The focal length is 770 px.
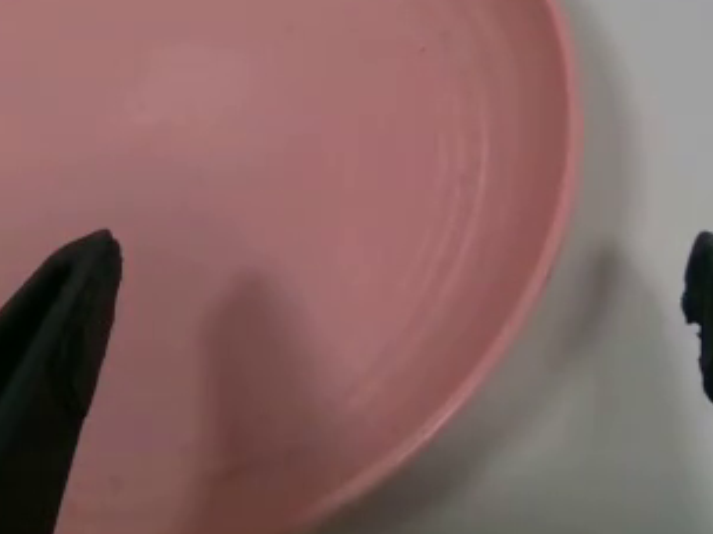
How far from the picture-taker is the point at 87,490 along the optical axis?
13.8cm

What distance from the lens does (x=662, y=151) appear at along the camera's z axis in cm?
14.8

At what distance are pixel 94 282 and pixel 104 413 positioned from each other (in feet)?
0.14

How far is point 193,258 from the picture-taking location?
0.15m

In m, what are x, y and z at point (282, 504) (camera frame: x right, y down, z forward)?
(-0.013, 0.039, 0.124)

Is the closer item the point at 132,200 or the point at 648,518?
the point at 648,518

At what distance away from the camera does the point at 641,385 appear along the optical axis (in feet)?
0.43

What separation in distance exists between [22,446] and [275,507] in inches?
2.00

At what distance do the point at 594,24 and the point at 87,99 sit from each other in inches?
4.43

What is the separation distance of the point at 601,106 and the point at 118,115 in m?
0.10

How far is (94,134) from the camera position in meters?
0.17

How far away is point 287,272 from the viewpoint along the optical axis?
150mm

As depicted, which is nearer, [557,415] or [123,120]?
[557,415]

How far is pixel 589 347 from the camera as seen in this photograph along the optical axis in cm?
13.6

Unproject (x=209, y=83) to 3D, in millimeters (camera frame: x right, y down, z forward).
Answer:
(-33, -41, 169)

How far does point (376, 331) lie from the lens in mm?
143
